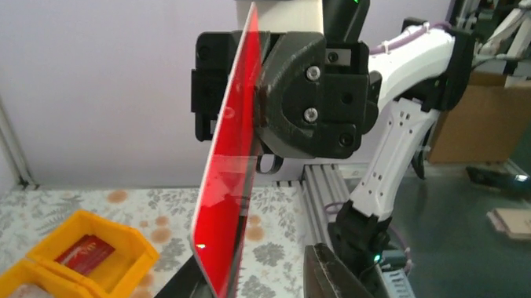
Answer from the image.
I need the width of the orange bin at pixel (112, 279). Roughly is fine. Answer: Approximately 12 cm
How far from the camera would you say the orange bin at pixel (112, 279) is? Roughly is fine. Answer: Approximately 61 cm
